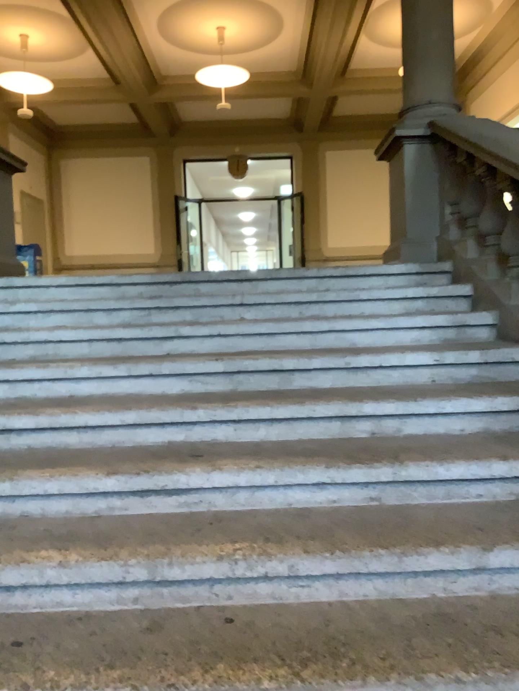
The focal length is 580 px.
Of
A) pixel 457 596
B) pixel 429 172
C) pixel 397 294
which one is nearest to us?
pixel 457 596

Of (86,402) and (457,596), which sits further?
(86,402)

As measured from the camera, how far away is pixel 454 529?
171 cm

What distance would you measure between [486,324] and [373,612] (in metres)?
1.76

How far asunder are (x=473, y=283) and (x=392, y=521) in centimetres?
188

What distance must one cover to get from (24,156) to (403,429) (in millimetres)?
3785

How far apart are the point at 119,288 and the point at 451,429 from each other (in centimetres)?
220

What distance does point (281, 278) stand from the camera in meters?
3.44

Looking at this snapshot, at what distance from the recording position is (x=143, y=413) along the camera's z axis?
2320mm

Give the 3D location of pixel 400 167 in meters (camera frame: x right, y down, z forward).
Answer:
(0.98, -1.19, 4.03)

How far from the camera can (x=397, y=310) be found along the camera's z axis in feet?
10.1

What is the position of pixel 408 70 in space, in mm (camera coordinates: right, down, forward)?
(1042, -1866, 4035)

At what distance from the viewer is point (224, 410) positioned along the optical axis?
2.33 m

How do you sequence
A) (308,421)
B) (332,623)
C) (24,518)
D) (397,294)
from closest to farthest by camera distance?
(332,623)
(24,518)
(308,421)
(397,294)

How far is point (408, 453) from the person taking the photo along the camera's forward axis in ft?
6.53

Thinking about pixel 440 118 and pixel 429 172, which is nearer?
pixel 440 118

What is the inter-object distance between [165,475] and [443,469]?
931 mm

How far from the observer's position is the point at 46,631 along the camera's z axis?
1515mm

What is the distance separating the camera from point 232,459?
2.03m

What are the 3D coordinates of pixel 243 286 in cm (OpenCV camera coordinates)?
(-9, -31, 349)

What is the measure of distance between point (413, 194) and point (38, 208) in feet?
10.0

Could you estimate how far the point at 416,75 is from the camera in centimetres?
398

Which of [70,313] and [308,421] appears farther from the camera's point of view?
[70,313]
